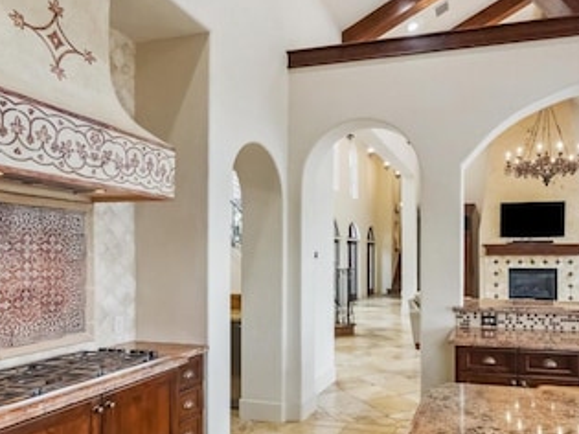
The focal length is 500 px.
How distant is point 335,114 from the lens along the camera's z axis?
14.5ft

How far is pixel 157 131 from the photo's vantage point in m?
3.51

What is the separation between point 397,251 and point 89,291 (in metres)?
17.6

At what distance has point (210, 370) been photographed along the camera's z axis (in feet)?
10.9

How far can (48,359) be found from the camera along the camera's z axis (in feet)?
9.28

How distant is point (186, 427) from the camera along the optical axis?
3056 millimetres

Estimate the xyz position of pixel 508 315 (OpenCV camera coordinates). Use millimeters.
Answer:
(1757, 786, 3710)

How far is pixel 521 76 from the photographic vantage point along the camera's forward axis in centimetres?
374

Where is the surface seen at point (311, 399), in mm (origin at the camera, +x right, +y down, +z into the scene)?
(232, 1730, 4573)

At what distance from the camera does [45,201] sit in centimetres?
288

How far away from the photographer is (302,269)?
445 centimetres

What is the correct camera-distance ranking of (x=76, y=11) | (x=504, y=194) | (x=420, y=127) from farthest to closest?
1. (x=504, y=194)
2. (x=420, y=127)
3. (x=76, y=11)

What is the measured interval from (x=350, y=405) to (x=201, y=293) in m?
2.24

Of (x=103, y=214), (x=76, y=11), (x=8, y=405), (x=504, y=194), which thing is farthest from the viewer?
(x=504, y=194)

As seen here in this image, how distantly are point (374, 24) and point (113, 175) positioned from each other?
454 cm

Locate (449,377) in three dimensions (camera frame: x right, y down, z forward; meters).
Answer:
(1.29, 1.29, 3.75)

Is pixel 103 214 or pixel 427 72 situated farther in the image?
pixel 427 72

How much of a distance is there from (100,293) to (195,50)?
1686 mm

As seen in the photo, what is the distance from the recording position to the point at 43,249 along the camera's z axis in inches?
113

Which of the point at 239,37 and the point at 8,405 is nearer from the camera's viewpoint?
the point at 8,405

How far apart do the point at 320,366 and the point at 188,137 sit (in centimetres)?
294

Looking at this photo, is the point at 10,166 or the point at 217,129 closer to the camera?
the point at 10,166

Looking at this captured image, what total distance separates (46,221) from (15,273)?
1.08 ft
